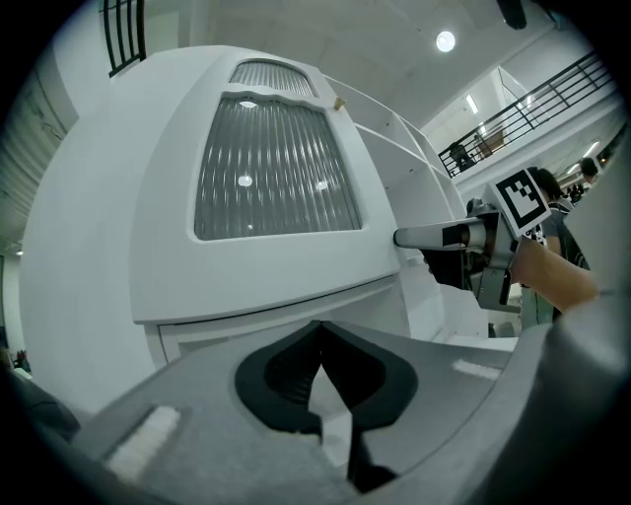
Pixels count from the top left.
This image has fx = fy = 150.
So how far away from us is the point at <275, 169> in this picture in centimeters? 15.1 centimeters
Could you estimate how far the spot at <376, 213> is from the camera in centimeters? 18.1 centimeters
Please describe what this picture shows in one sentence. A fisheye view from a gripper shows a white cabinet with ribbed glass panels, a second gripper-like device bearing a black-and-white square marker to the right, and a bright interior with a railed upper level behind.
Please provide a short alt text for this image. A gripper's fisheye view of a white cabinet with ribbed glass.
